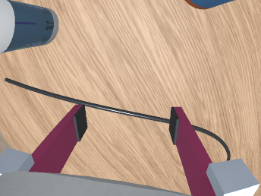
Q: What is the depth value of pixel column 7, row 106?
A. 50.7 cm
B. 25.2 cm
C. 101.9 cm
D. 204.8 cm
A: B.
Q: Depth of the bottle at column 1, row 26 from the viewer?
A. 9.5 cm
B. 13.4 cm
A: A.
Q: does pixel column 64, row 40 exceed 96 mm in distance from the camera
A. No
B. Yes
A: B.
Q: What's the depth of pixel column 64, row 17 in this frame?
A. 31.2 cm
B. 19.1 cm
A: B.
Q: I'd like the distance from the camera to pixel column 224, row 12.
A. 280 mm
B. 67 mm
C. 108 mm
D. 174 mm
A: D.
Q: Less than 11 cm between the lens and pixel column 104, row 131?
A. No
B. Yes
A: A.
